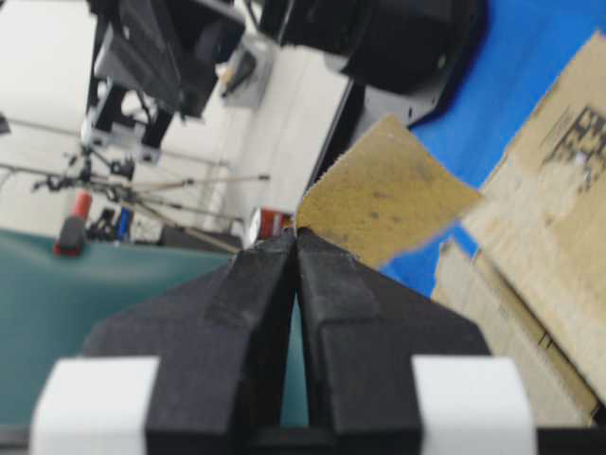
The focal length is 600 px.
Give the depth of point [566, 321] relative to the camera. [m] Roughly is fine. 0.23 meters.
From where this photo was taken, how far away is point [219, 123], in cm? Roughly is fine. 421 centimeters.
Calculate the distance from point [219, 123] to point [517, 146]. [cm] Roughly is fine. 404 centimeters.
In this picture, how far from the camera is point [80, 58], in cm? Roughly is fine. 333 centimeters.
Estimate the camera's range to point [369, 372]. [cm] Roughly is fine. 7 centimeters.
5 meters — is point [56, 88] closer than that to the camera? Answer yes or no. Yes.
